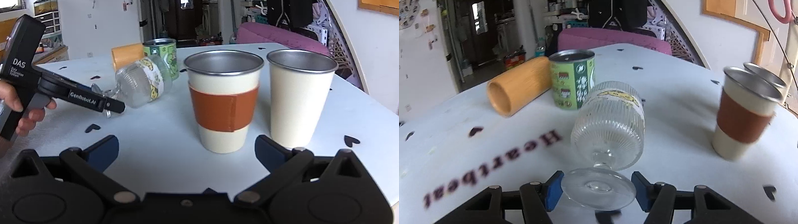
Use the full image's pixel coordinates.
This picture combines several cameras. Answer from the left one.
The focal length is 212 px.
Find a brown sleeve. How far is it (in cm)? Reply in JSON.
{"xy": [224, 103], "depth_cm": 20.2}
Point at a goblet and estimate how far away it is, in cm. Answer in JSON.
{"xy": [141, 83], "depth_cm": 34.4}
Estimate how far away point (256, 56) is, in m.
0.230
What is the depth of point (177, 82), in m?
0.458
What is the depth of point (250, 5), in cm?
179.3
